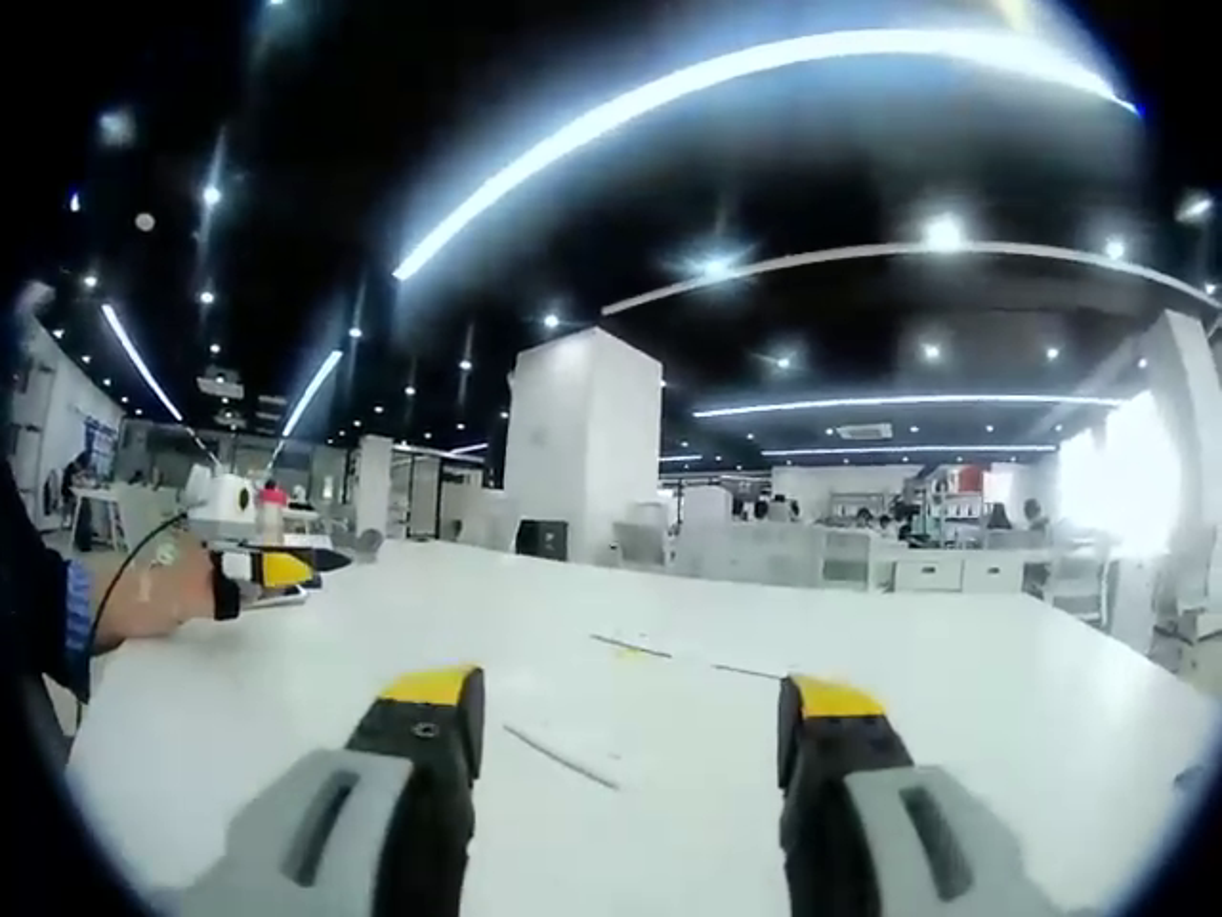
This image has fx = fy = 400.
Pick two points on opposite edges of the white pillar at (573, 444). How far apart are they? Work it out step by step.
True size ≈ 141.6 cm
Opposite edges: (508, 441), (658, 448)
Size in pixels = √((658 - 508)² + (448 - 441)²) = 150 px
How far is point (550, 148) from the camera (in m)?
1.39
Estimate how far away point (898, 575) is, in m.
1.71
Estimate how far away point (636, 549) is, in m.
2.86
